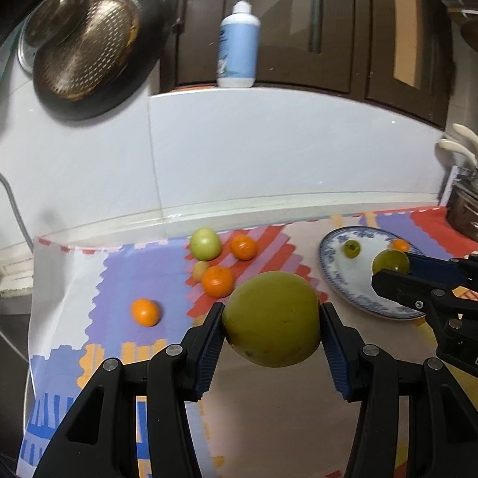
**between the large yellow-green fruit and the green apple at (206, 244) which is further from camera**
the green apple

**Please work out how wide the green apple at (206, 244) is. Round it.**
5 centimetres

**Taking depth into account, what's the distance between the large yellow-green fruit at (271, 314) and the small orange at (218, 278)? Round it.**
18 centimetres

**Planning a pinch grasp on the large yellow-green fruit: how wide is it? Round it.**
4 centimetres

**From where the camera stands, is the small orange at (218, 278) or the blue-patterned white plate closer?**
the small orange

